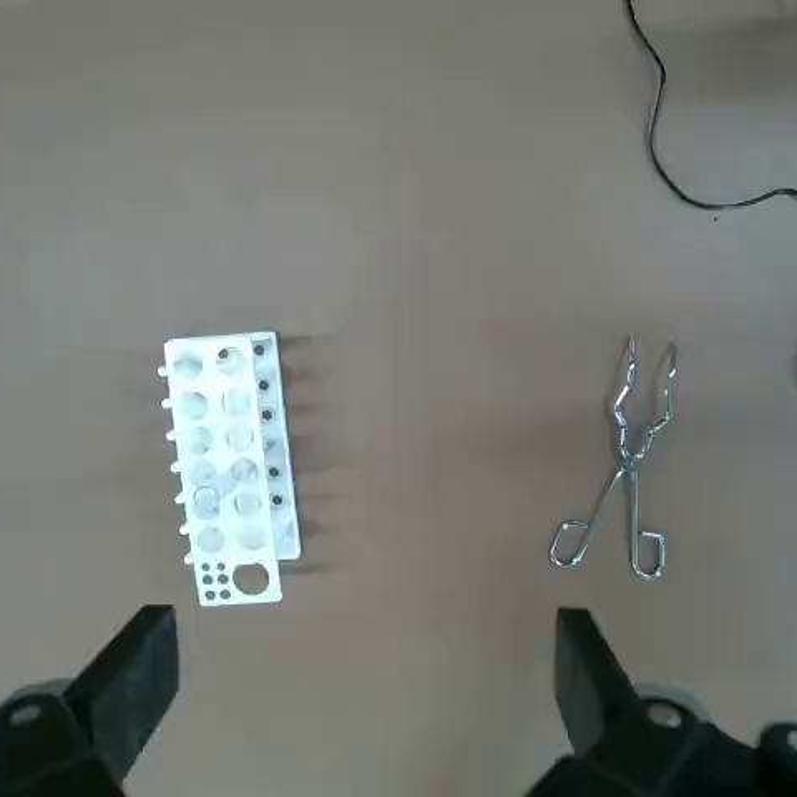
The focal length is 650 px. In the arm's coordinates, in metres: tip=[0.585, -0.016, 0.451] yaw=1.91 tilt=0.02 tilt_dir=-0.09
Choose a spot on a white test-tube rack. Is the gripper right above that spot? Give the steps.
White test-tube rack: at (228, 469)
Where the gripper would land: (407, 392)
Error right in the picture ~ -0.144 m
Error up in the picture ~ -0.050 m
Picture right, in the arm's axes = (cos(yaw), sin(yaw)) = (cos(1.91), sin(1.91)) = (-0.333, 0.943)
Picture up, in the arm's axes = (-sin(yaw), cos(yaw)) = (-0.943, -0.333)
Move = error right * picture right + error up * picture up = -0.144 * (-0.333, 0.943) + (-0.050) * (-0.943, -0.333) = (0.095, -0.119) m
New position = tip + move = (0.585, -0.016) + (0.095, -0.119) = (0.680, -0.135) m
Distance to move = sqrt(0.095**2 + (-0.119)**2) = 0.152 m
Lined up (within 0.02 m)? 0.152 >= 0.02, so no
